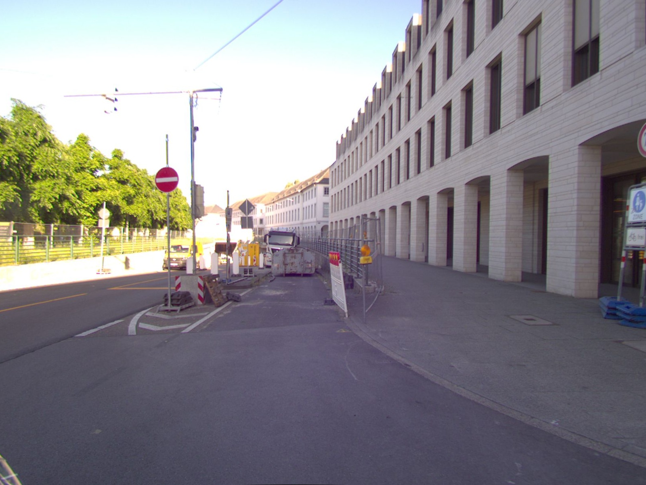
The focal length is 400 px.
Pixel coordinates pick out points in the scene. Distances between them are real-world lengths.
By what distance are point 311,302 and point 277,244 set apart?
2217cm

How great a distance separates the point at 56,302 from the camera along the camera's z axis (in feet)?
36.7

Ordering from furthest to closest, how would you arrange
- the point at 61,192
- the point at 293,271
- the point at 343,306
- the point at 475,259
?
the point at 61,192, the point at 293,271, the point at 475,259, the point at 343,306

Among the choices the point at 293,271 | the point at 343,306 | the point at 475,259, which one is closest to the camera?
the point at 343,306

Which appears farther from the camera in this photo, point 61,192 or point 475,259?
point 61,192

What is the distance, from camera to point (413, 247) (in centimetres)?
2520

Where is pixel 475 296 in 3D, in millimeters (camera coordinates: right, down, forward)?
(3961, 1364, 10785)

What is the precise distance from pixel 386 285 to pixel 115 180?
1454 inches

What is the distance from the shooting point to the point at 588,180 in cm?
1014

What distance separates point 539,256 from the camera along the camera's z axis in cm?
1721

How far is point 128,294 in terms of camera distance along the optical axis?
13.6m

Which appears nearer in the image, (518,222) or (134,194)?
(518,222)

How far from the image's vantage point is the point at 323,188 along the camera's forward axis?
251 feet

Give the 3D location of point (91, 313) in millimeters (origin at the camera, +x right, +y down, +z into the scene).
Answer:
(-5460, 1627, 9154)

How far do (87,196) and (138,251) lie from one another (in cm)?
717

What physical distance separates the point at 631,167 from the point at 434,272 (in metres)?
8.13

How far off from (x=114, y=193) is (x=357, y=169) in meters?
25.9

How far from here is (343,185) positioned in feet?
178

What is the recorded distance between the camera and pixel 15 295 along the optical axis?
42.8ft

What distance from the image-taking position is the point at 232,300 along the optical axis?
35.5 feet

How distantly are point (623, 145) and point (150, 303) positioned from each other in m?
12.8

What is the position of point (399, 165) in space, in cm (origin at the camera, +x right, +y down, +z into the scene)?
(559, -546, 2988)

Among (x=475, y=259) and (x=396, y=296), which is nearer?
(x=396, y=296)
